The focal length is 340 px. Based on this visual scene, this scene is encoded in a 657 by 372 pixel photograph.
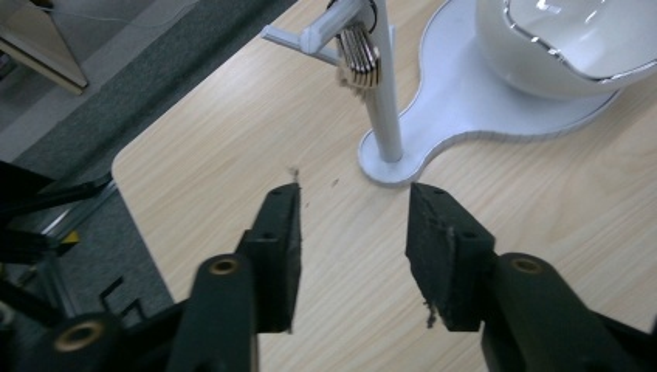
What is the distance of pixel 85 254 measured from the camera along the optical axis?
1123 mm

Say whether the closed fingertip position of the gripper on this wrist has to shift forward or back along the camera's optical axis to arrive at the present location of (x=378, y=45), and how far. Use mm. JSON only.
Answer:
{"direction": "forward", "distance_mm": 45}

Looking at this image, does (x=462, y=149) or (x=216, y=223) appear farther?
(x=216, y=223)

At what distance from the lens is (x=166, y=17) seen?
1380 mm

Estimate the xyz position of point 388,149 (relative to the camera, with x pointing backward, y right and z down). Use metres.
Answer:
(-0.266, 0.047, -0.029)

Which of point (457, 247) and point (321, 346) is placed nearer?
point (457, 247)

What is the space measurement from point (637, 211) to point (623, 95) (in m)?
0.098

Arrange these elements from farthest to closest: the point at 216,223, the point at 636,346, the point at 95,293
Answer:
the point at 95,293
the point at 216,223
the point at 636,346

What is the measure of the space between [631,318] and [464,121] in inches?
7.14

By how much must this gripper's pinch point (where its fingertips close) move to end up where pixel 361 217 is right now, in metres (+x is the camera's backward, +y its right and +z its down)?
(-0.183, 0.020, 0.020)

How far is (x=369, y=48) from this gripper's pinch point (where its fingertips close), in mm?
70

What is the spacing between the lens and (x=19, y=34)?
3.894 ft

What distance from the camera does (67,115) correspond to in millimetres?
1356

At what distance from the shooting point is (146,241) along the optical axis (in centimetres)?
34.5

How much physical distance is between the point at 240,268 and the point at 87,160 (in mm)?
1492

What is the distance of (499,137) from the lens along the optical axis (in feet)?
0.923

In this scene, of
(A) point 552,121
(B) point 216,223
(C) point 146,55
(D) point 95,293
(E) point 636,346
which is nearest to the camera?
(E) point 636,346

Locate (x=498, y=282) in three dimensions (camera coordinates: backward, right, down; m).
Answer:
(-0.066, 0.033, 0.019)

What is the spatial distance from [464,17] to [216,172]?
0.284 metres

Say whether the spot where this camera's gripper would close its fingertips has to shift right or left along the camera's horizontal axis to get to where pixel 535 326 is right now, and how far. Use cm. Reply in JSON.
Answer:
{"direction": "right", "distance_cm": 2.3}

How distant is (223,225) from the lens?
12.94 inches

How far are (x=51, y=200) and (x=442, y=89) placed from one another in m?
1.281

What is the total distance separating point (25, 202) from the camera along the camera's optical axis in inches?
41.40

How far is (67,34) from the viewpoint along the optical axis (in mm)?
1502

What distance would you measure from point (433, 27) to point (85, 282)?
127.0cm

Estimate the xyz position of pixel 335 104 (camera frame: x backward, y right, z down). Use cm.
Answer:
(-33.7, 0.7, -8.2)

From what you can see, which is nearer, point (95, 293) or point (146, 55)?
point (95, 293)
